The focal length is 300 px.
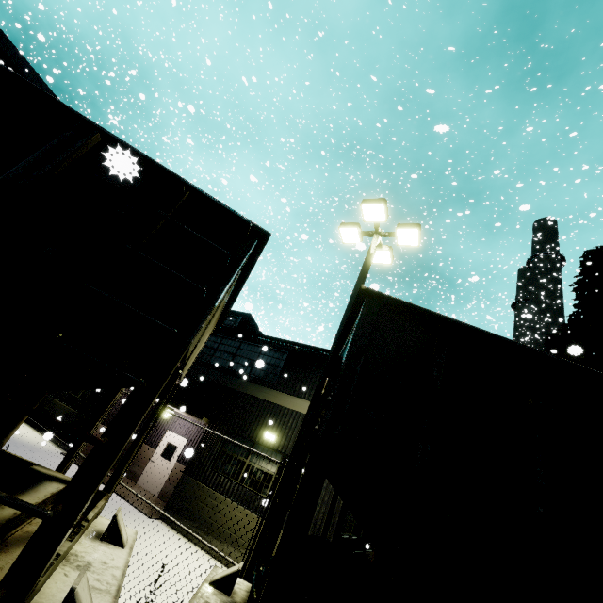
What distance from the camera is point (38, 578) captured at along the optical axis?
4.83ft

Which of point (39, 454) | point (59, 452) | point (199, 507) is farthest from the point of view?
point (59, 452)

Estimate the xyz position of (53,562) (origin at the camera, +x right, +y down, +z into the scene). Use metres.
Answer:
(-1.64, 1.72, 1.99)

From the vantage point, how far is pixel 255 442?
11414 mm

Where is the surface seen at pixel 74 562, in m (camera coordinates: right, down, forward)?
(-1.93, 2.23, 2.57)

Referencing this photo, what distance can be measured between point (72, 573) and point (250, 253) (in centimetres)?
298

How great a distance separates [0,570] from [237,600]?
2309mm

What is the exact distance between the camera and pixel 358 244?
364cm

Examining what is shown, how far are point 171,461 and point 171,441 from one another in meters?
0.93

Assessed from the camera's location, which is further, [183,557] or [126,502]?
[126,502]

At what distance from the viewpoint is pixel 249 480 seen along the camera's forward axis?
10672 mm

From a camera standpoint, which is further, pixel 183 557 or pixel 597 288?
pixel 597 288

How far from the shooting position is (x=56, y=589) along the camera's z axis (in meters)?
2.16

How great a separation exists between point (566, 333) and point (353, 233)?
14503 mm

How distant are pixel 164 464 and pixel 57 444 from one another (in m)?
5.18

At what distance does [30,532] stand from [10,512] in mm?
546

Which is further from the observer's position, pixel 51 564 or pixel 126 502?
pixel 126 502

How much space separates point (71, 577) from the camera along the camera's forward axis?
2369 mm

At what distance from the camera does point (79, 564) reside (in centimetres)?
258

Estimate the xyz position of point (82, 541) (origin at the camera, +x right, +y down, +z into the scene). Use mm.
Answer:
(-2163, 2367, 2977)

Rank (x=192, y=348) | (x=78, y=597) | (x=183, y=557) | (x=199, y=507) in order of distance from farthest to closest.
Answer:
(x=199, y=507), (x=183, y=557), (x=192, y=348), (x=78, y=597)

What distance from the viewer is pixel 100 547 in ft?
9.88

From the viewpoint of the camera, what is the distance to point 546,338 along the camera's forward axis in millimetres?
20609
